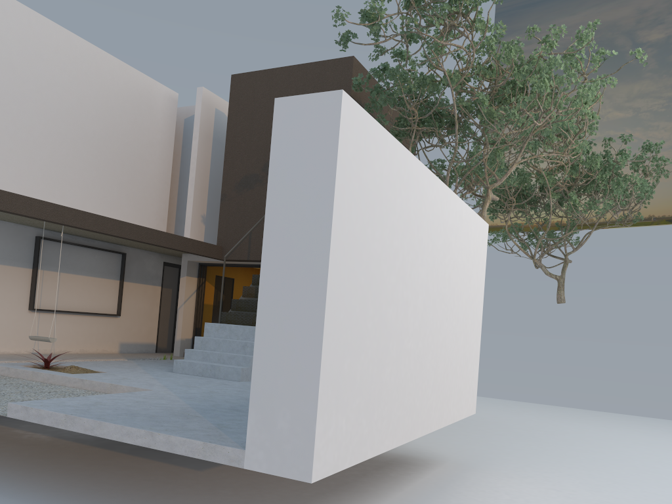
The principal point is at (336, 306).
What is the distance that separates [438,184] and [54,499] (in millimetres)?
4225

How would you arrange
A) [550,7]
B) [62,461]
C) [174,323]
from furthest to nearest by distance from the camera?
[550,7] > [174,323] > [62,461]

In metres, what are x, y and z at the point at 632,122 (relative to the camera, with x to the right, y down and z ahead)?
(9.56, -5.95, 18.70)

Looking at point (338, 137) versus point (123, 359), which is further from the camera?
point (123, 359)

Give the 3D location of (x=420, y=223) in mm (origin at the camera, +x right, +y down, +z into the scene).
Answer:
(722, -708, 4920)

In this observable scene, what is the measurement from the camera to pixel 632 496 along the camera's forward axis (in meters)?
6.25

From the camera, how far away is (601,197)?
46.4 feet

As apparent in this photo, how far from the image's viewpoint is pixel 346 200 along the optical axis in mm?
3617

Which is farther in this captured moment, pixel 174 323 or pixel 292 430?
pixel 174 323

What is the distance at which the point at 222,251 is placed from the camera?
11518mm

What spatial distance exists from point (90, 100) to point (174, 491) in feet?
28.1

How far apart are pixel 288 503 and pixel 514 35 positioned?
70.1 ft

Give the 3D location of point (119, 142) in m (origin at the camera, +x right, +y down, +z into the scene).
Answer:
(-4.31, -3.27, 11.55)

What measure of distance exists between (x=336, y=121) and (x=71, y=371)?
5.40m

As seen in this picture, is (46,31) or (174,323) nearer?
(46,31)

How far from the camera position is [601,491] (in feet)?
20.8

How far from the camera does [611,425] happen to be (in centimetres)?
1192

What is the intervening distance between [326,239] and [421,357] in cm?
204

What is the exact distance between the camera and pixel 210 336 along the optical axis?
8.64 meters

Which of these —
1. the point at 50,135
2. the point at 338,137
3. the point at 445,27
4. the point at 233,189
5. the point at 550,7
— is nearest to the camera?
the point at 338,137

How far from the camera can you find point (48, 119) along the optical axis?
10.1 meters

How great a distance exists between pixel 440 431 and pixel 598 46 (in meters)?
16.5

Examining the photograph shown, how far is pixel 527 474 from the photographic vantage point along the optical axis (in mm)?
6889
